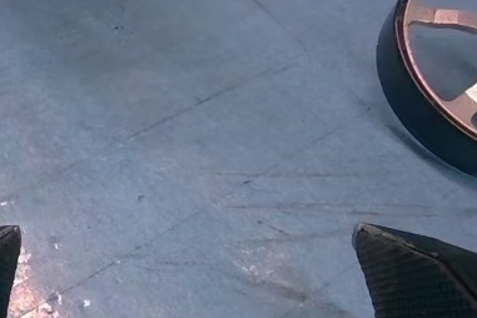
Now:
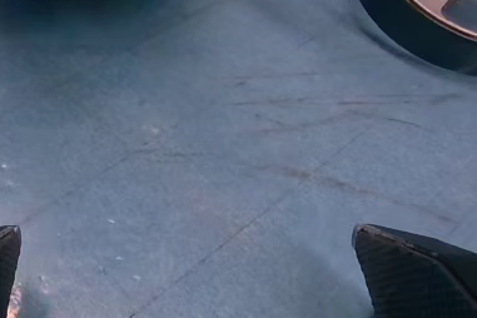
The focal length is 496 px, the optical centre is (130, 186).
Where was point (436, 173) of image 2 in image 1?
hidden
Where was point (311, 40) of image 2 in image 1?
[329, 135]
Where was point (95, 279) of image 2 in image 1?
out of view
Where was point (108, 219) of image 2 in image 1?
out of view
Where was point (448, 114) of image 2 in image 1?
[474, 233]
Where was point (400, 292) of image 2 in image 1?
on the gripper
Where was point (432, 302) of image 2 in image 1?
on the gripper
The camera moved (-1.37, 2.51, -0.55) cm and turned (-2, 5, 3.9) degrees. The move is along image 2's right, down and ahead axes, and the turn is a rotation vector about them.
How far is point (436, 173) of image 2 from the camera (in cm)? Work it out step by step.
In image 1: hidden, so can't triangulate
Depth by eye ≈ 14.0 cm
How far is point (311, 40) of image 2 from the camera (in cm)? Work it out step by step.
In image 1: (329, 135)
Lens distortion: small
With the camera's turn undone = (329, 135) rotated by (2, -5, -3.9) degrees = (277, 108)
Disparity in y = 108 - 40 = 68 px
Pixels from centre = 108 - 186 = -78 px
Depth = (focal length · move down - pixels from centre · move ahead) / disparity = (496 · 2.51 - (-78) · (-0.55)) / 68 = (1244.96 - 42.9) / 68 = 1202.06 / 68 = 17.7 cm
